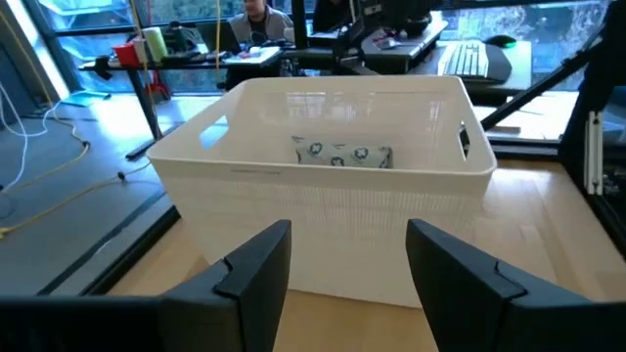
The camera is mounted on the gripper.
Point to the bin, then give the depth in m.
348,235, 0.345 meters
